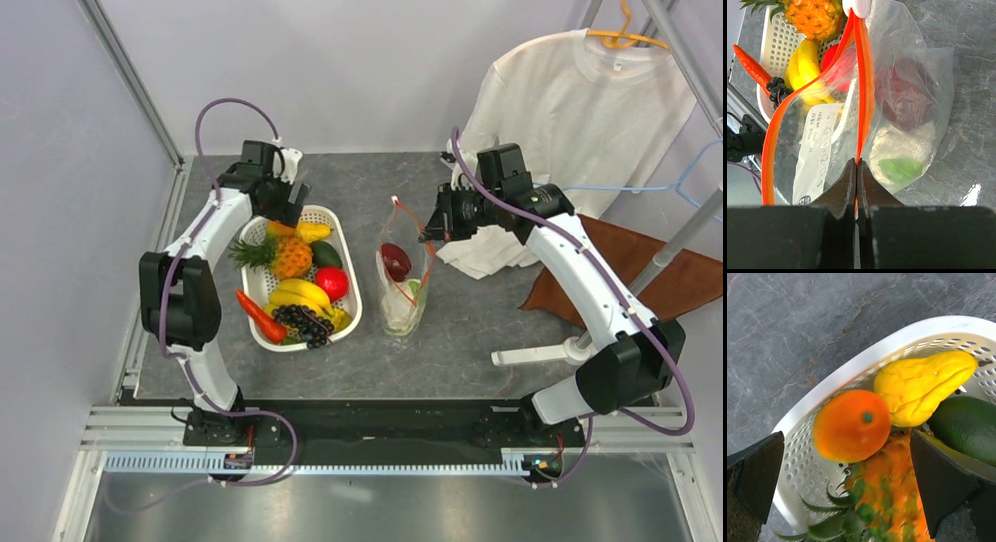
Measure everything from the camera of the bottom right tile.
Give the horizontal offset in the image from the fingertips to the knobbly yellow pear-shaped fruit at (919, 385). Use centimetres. right 6.1 centimetres
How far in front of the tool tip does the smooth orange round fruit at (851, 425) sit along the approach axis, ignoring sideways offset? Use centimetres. 0.8 centimetres
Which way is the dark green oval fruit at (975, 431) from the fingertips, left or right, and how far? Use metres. right 0.112 metres
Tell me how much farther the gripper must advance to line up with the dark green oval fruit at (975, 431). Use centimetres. 2.6 centimetres
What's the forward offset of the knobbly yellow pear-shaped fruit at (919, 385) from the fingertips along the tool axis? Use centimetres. 5.2 centimetres
